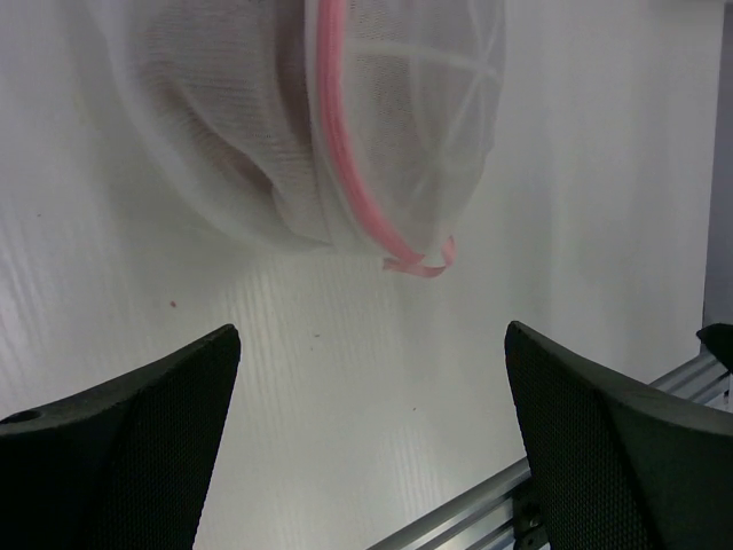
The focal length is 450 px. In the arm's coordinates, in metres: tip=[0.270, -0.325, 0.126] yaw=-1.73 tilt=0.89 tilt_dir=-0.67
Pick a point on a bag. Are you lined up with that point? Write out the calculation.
Bag: pixel (316, 125)
Spot straight below the gripper: (261, 287)
Offset right in the image ≈ -0.006 m, ignoring height (the point only appears right of the landing spot because of the viewpoint)
Offset up in the image ≈ 0.070 m
Image right, in the arm's axes = (cos(yaw), sin(yaw)) = (cos(-1.73), sin(-1.73)) = (-0.159, -0.987)
Image up, in the arm's axes = (-sin(yaw), cos(yaw)) = (0.987, -0.159)
Move = offset right × image right + offset up × image up = -0.006 × (-0.159, -0.987) + 0.070 × (0.987, -0.159) = (0.070, -0.005) m
Goal = tip + move = (0.270, -0.325) + (0.070, -0.005) = (0.340, -0.330) m
Distance to move = √(0.070² + (-0.005)²) = 0.070 m
Lined up (within 0.02 m)? 0.070 ≥ 0.02, so no
